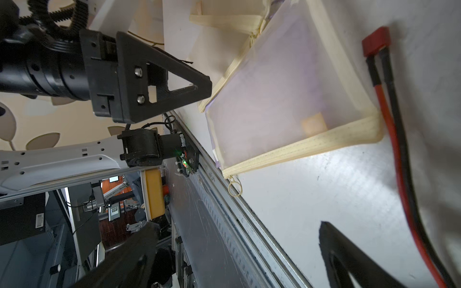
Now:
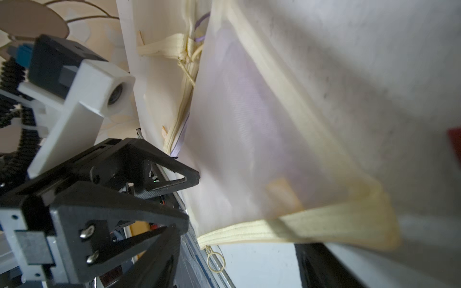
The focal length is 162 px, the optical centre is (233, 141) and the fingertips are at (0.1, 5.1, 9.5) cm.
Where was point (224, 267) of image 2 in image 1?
[240, 194]
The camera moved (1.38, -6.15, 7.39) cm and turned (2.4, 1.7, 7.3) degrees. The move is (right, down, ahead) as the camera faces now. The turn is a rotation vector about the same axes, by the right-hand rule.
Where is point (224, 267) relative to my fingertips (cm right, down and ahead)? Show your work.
In image 1: (240, 194)
Lens distortion: small
With the camera's turn undone = (240, 194) rotated by (-2.4, -1.7, -7.3) degrees = (242, 200)
Parallax in y = 200 - 267 = -67 px
Pixels from centre = 200 - 141 = 59 px
Depth = (focal length × move down - pixels from centre × move ahead) / parallax = (162 × (-6.15) - 59 × 7.39) / (-67) = (-996.3 - 436.01) / (-67) = -1432.31 / (-67) = 21.4 cm
Right of the camera ≈ -1.3 cm
Down from the camera ≈ 15.7 cm
Offset = (right, down, depth) - fingertips = (-1.3, 15.7, 21.4) - (0.1, 5.1, 9.5) = (-1.4, 10.6, 11.9) cm
Between the fingers? no
